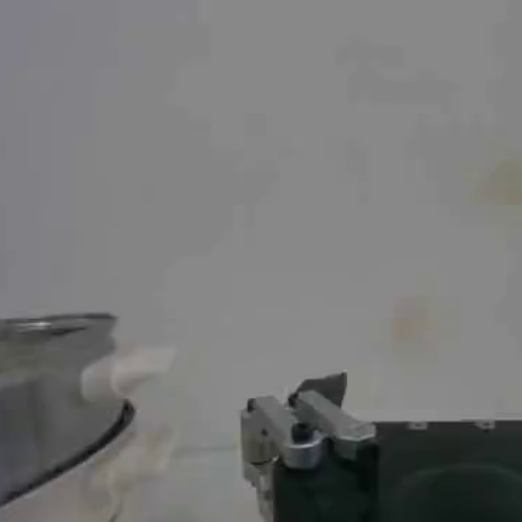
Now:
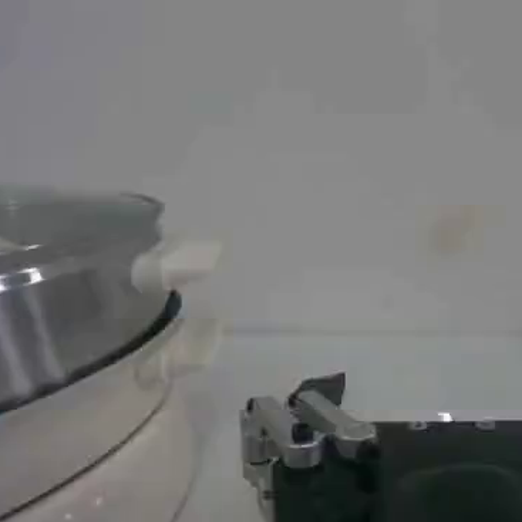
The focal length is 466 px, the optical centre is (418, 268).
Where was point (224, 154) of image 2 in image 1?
[183, 269]
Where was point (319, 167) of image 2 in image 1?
[277, 272]
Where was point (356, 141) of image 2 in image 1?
[311, 245]
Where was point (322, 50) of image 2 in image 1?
[273, 167]
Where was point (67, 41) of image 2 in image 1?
[32, 180]
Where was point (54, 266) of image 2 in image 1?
out of view
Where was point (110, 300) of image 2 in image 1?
[57, 411]
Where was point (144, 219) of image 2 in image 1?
[97, 329]
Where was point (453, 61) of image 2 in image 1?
[394, 167]
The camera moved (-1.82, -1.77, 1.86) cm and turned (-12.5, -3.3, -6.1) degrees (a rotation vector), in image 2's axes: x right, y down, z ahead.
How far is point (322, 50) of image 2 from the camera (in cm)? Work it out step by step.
Match in image 1: (273, 167)
Lens distortion: small
Without the rotation = (273, 167) rotated by (12.5, 3.3, 6.1) degrees = (310, 41)
Shift in x = 310 - 322 = -12 px
Pixels from centre = 310 - 418 = -108 px
Depth = (focal length * move right - pixels from centre * move ahead) / shift = (466 * (-1.82) - (-108) * 1.86) / (-12) = (-848.12 - (-200.88)) / (-12) = -647.24 / (-12) = 53.9 cm
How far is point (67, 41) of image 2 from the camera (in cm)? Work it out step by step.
Match in image 1: (32, 180)
Lens distortion: too large to triangulate
Depth by eye: about 54.3 cm
